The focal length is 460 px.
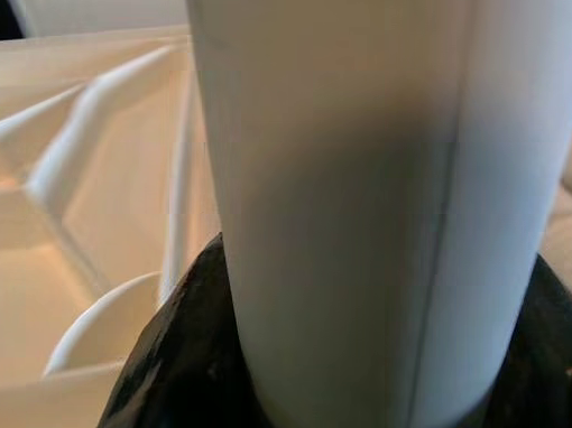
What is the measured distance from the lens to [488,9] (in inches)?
1.75

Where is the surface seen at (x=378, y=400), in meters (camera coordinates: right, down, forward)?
(0.011, 0.022, 0.055)

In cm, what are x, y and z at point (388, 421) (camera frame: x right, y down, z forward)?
(1.3, 2.6, 5.7)

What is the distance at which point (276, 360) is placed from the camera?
5.8 cm

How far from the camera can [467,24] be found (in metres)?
0.045

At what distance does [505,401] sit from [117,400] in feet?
0.164

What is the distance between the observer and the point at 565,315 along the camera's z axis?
5.7cm

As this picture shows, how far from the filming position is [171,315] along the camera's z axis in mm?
65

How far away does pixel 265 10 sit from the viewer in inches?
1.91

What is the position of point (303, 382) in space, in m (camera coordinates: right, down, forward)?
(0.002, 0.021, 0.057)

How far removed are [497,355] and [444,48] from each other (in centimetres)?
3.9

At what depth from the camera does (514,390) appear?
0.189 ft

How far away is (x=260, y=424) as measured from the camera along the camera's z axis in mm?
65

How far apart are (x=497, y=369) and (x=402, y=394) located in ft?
0.047

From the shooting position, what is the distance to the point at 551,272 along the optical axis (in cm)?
6.4
